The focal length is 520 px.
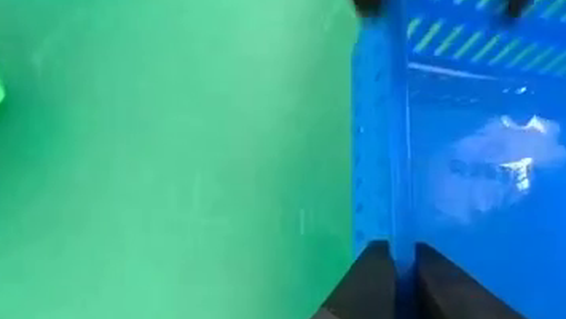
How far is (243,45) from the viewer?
1.003ft

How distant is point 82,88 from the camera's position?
295 millimetres

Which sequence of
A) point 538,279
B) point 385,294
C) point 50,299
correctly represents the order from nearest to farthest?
point 385,294 → point 538,279 → point 50,299

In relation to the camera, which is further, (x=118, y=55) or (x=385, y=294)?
(x=118, y=55)

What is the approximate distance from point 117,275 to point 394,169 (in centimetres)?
19.9

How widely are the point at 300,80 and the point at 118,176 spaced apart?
0.109m

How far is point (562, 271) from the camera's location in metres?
0.167

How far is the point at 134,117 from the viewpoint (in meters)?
0.289

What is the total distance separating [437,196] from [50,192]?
0.650 feet

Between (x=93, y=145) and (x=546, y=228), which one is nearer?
(x=546, y=228)

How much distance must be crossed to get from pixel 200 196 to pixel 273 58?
0.299 feet

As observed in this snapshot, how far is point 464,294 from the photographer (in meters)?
0.073

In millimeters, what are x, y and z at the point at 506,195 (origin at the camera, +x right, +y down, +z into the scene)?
(78, 13, 171)

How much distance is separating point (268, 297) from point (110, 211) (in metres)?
0.090

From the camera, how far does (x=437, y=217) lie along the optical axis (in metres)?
0.165

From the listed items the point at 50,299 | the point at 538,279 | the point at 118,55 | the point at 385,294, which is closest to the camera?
the point at 385,294

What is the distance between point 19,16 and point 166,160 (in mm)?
119

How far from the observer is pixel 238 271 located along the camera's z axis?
0.260 metres

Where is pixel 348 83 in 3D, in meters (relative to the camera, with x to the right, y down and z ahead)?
(0.039, -0.044, 0.297)

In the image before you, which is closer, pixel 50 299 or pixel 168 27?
pixel 50 299

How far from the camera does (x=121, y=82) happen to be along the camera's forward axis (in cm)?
29.6

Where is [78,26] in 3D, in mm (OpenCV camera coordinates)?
(-112, -74, 308)

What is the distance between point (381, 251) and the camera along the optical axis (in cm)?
9.2
